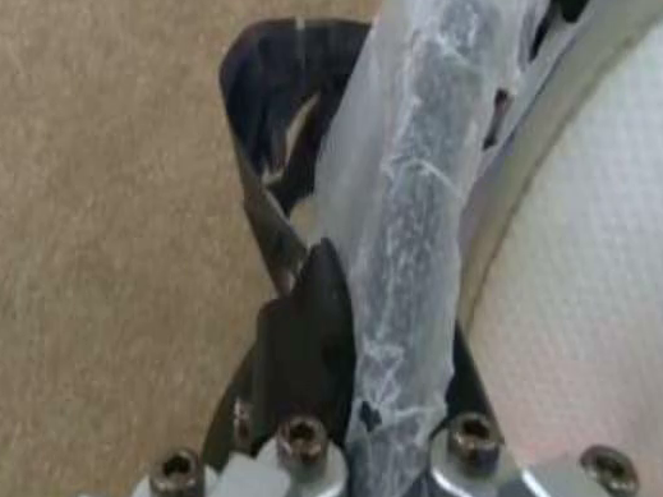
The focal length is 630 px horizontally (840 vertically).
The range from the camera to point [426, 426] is 10.3 centimetres.
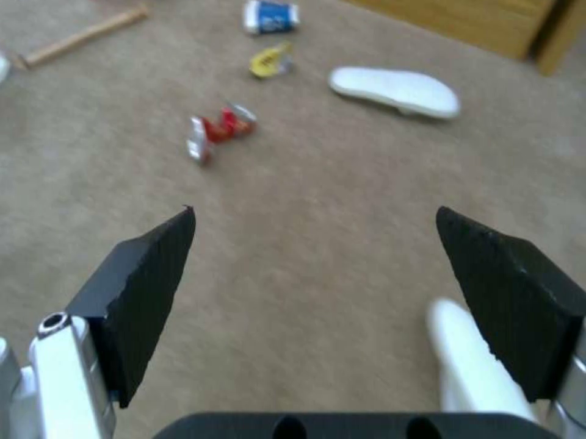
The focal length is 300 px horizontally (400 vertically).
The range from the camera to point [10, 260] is 37.1 centimetres.
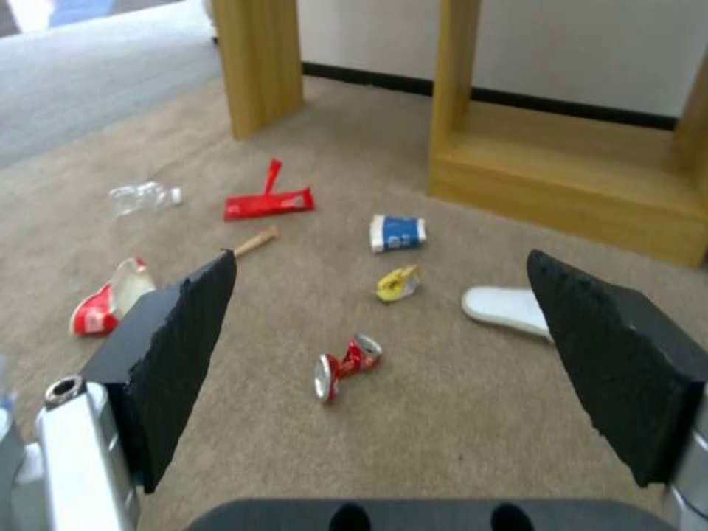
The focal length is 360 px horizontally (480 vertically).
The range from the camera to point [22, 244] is 84.0 centimetres.
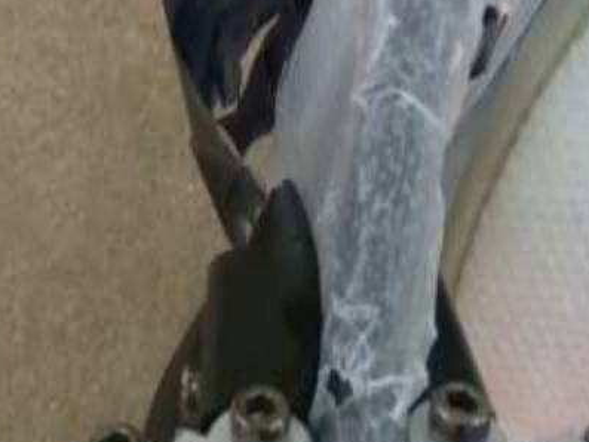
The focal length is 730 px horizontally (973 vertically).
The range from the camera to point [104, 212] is 42.1 centimetres.
